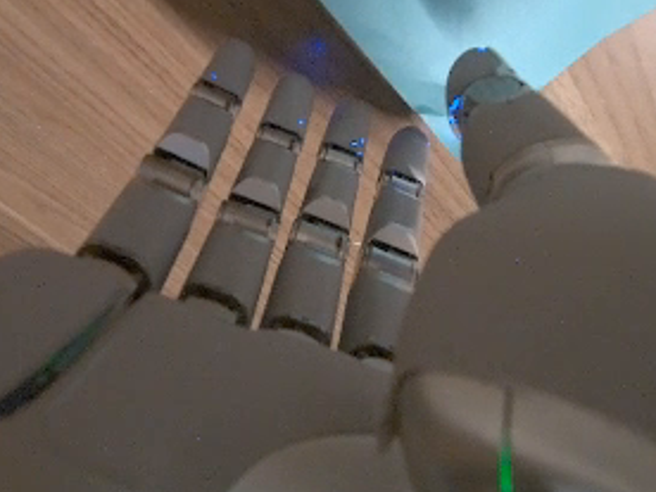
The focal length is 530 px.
the spot at (x=364, y=20) depth value: 16.9 cm
the spot at (x=638, y=91) distance from lens: 17.2 cm
which farther the spot at (x=288, y=5) vs the spot at (x=158, y=72): the spot at (x=158, y=72)
